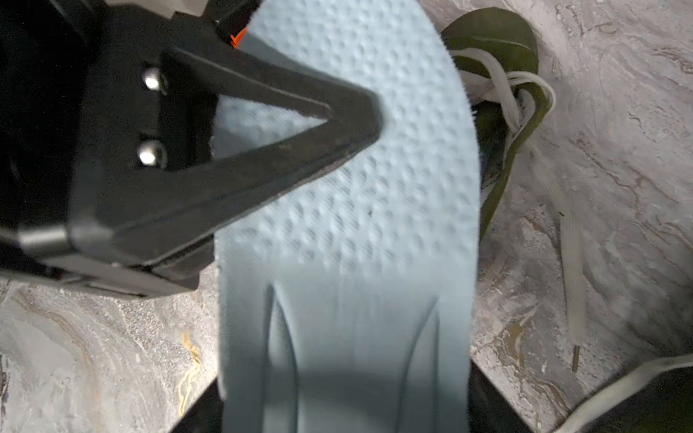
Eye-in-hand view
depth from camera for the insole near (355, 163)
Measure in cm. Roughly 9.2 cm from the viewpoint.
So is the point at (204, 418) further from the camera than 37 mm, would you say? yep
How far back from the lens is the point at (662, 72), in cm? It's 27.4 cm away.
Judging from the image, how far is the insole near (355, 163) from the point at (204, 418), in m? 0.066 m or so.
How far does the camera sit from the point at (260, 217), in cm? I'd estimate 8.8 cm.
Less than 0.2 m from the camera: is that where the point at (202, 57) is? yep
